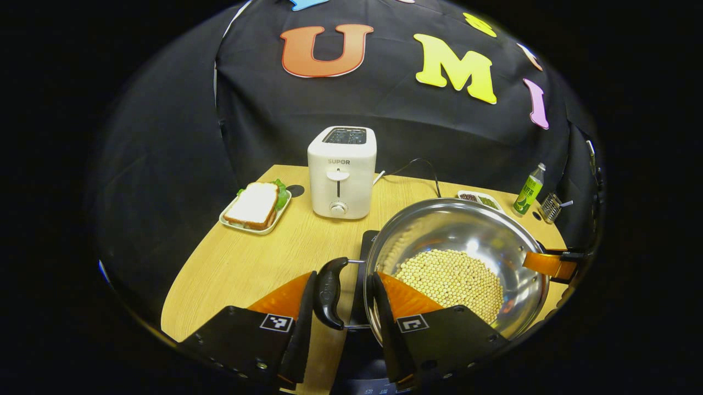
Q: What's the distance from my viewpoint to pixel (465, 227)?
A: roughly 221 mm
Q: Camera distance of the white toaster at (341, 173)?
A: roughly 270 mm
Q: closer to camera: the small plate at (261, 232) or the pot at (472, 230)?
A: the pot
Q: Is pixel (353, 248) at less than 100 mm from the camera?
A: no
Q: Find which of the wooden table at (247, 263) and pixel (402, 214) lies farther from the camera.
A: the wooden table at (247, 263)
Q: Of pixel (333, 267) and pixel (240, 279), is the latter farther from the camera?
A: yes
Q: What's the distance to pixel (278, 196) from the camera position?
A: roughly 340 mm
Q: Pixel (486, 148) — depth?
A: roughly 507 mm
